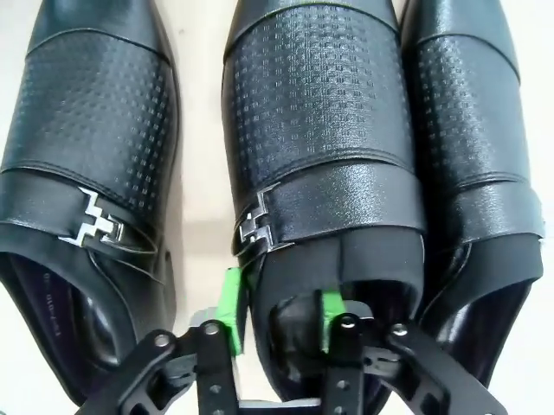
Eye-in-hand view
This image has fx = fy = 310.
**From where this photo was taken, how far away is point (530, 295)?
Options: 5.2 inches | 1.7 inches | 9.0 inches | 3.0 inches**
9.0 inches

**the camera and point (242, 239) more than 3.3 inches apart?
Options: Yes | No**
Yes

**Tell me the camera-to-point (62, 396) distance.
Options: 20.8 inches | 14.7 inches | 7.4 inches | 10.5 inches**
10.5 inches

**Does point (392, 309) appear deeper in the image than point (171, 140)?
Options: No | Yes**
No

